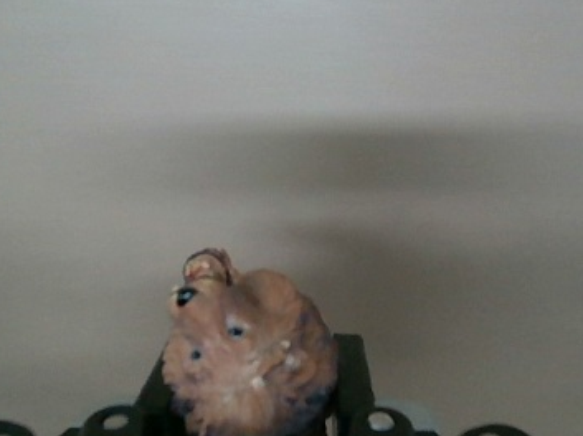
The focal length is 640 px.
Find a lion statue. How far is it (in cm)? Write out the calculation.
Position in the image: (246, 364)
Edge pixels: (165, 383), (336, 383)
Span in the image = 336 - 165 = 171 px
Real span ≈ 3.3 cm
Distance = focal length * real span / span in the image = 640 * 3.3 / 171 = 12.4 cm
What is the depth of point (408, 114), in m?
0.276
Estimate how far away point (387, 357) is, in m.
0.290
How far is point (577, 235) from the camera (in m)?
0.281
